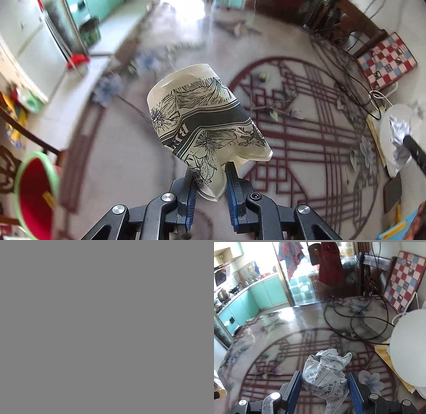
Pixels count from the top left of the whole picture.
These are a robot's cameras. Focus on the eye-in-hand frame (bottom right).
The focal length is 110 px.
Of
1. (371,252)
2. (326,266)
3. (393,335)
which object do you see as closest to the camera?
(393,335)

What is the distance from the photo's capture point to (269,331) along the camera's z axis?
45.9 centimetres

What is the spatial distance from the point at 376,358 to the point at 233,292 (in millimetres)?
2941

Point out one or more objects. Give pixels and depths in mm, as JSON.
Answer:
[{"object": "crumpled printed paper ball", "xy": [327, 377], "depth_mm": 104}]

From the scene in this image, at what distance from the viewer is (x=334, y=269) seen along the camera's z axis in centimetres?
81.3

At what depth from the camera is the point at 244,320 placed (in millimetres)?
2071

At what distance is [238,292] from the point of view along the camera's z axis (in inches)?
82.11

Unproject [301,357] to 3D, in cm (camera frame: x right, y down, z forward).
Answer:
(-5.1, 8.2, 31.3)

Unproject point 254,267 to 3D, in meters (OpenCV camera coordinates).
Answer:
(-1.764, -1.710, 2.449)

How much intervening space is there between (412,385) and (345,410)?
0.499ft

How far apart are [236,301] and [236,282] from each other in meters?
1.085

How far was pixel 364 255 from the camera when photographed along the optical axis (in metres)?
0.678

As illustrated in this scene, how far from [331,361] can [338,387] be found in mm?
31

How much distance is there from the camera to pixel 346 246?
0.790 meters

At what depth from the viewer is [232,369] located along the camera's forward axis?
333mm

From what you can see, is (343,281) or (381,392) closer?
(381,392)

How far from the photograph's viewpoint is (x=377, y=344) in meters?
0.274

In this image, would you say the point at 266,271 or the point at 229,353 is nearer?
the point at 229,353
